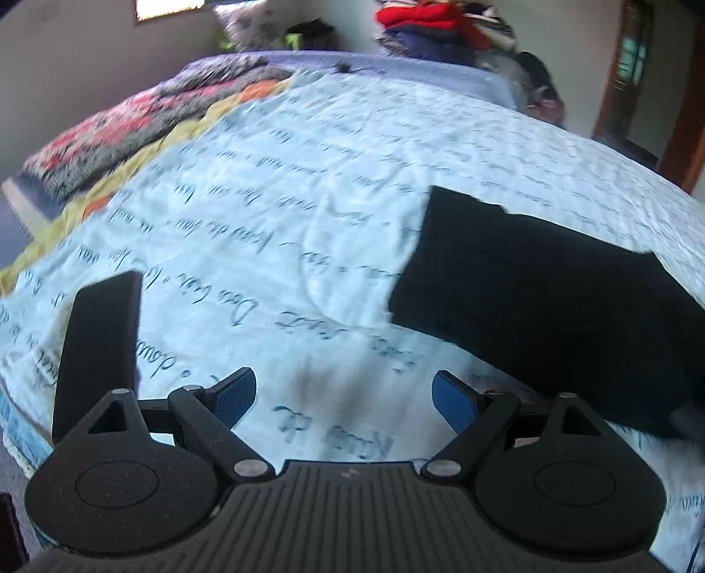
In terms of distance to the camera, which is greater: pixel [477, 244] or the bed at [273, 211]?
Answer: bed at [273, 211]
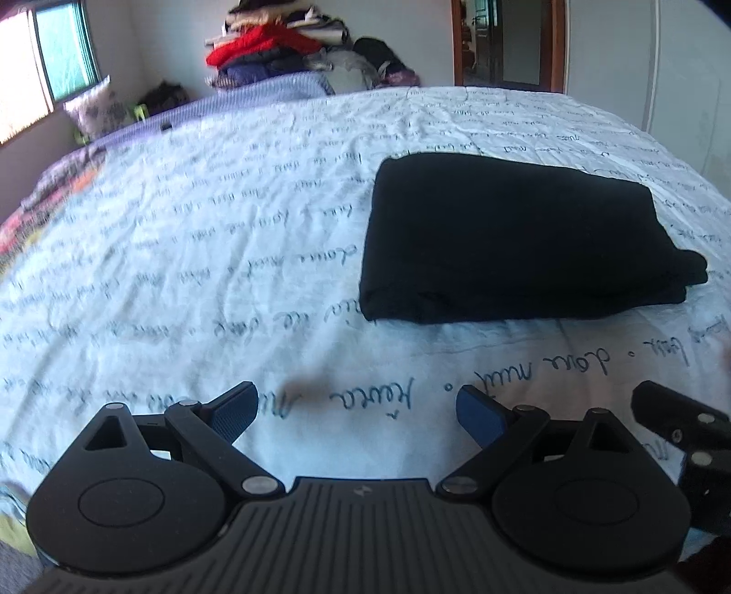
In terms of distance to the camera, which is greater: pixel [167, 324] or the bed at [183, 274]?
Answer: bed at [183, 274]
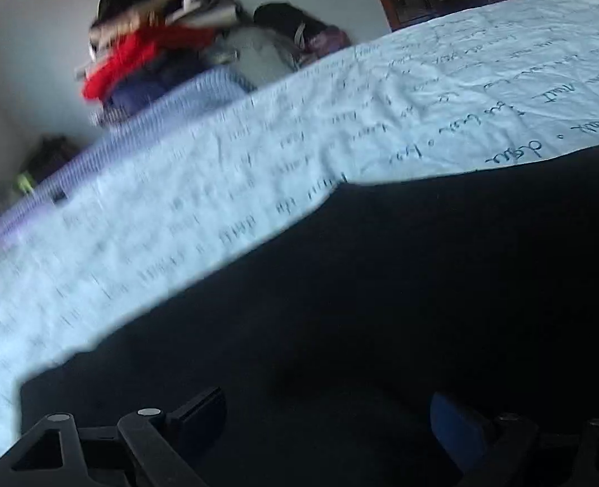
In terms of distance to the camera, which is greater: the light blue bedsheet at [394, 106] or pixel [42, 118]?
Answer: pixel [42, 118]
